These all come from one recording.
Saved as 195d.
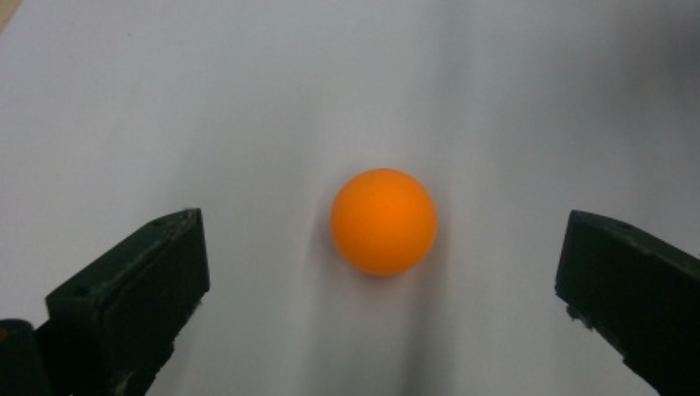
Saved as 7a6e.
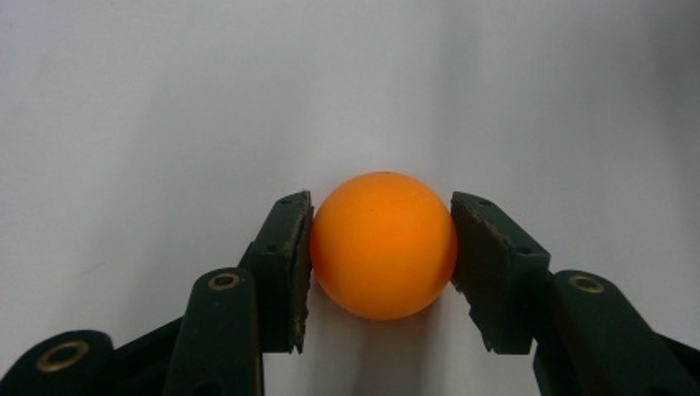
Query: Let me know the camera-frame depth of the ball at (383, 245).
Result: Approximately 7.3 centimetres.
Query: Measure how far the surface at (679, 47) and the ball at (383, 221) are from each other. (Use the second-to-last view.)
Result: Roughly 18.5 centimetres in a straight line.
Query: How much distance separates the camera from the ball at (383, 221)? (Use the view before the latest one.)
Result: 12.0 centimetres, roughly.
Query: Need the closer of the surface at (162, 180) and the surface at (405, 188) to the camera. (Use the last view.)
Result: The surface at (405, 188) is nearer the lens.
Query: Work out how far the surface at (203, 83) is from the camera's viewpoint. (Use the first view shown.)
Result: The camera is 19.5 centimetres from the surface at (203, 83).
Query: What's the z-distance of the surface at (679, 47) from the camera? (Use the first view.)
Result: The surface at (679, 47) sits about 17.9 centimetres away.
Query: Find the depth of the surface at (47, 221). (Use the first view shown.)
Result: Close to 17.2 centimetres.
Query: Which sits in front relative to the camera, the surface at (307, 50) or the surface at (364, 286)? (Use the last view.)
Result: The surface at (364, 286) is nearer the lens.
